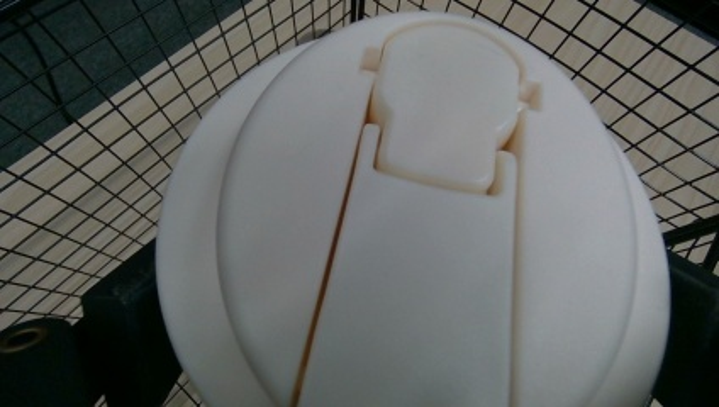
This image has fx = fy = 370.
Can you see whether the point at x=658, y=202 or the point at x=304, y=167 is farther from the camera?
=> The point at x=658, y=202
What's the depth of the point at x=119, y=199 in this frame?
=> 9 in
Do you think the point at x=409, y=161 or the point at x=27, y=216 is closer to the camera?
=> The point at x=409, y=161
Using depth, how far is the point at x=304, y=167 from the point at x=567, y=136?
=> 2 in
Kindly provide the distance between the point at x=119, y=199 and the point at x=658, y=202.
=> 15 in
